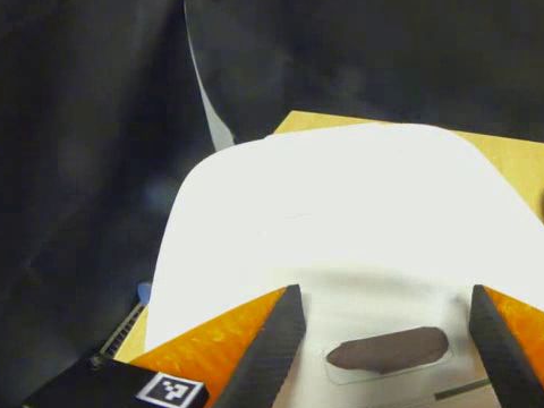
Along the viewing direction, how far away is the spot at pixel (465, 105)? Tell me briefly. About 56.1 centimeters from the camera.
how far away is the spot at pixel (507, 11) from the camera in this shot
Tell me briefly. Approximately 39.2 centimeters.
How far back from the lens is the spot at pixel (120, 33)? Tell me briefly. I'd say 59.9 centimeters.
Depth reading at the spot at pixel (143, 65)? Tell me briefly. It's roughly 68.2 centimeters from the lens.
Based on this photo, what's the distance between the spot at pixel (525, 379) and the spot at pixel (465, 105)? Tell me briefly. Close to 61.9 centimeters.
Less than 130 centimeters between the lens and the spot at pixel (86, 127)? Yes
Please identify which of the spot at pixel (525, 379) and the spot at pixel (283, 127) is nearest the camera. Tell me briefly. Closer: the spot at pixel (525, 379)
